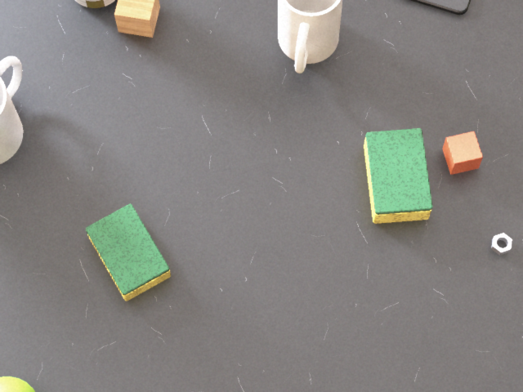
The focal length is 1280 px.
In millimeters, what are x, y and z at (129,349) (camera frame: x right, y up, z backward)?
(-138, -160, -1332)

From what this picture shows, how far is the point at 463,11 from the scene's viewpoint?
57.64 inches

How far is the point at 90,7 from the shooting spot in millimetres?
1472

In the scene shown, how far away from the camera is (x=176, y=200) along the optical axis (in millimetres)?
1391

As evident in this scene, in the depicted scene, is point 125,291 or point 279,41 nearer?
point 125,291

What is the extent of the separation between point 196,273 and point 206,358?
9.3 cm

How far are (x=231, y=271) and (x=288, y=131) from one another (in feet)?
0.570

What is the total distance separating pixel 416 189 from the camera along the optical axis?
1.356 metres

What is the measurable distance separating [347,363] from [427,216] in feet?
0.598

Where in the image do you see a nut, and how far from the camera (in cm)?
[499, 249], 135.7 cm

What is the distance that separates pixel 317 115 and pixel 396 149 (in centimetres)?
10.7

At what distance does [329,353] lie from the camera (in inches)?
52.30

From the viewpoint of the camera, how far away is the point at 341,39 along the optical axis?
146.1 cm

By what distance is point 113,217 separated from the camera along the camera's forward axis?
1355 mm

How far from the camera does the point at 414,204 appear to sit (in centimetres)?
135.0

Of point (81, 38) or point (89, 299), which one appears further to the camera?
point (81, 38)

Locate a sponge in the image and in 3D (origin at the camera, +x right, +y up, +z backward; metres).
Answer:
(128, 251), at (-0.140, -0.059, -1.341)

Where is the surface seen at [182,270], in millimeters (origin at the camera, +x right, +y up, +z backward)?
(-84, -80, -1362)
